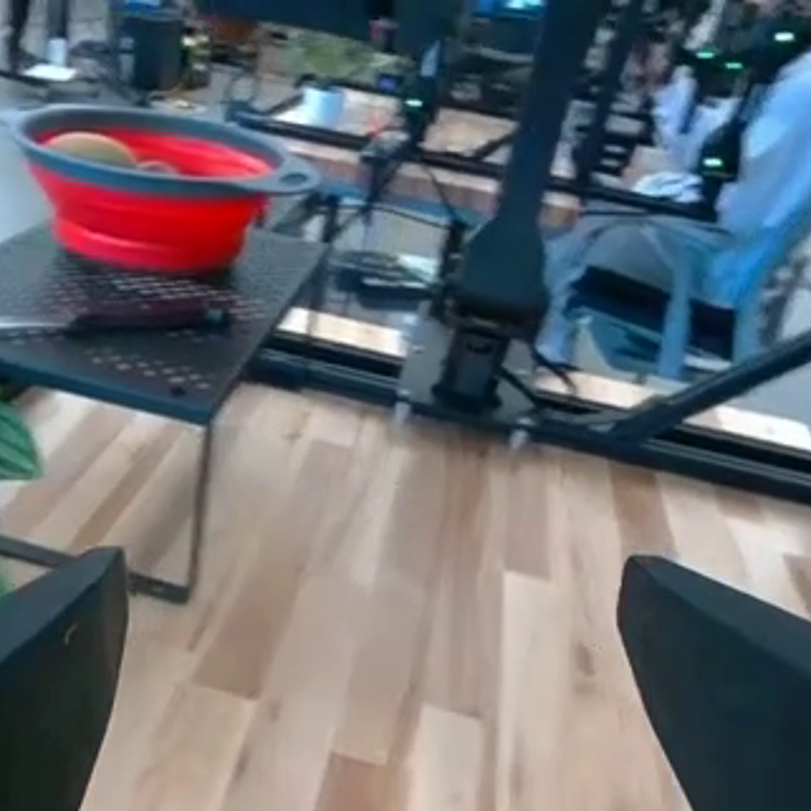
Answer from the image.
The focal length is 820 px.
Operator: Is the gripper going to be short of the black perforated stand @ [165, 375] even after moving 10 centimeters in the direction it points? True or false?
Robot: True
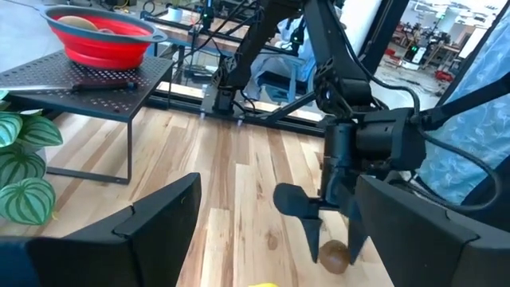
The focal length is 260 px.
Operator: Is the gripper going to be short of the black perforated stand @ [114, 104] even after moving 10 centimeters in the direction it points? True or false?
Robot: True
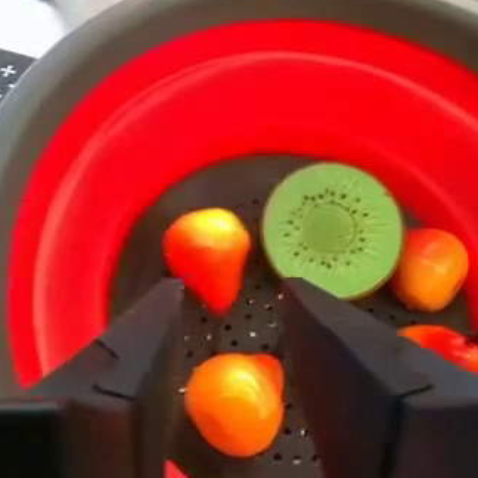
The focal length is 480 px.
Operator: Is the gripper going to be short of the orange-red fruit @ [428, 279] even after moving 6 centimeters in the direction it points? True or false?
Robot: False
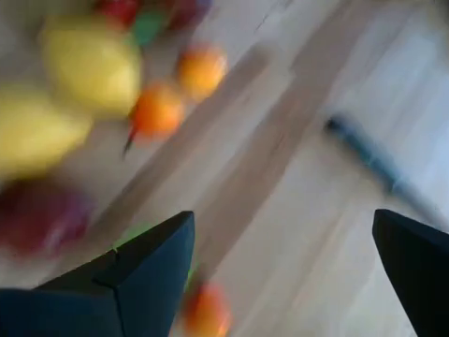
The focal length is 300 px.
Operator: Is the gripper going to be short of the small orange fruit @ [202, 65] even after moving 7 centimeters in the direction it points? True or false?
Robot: True
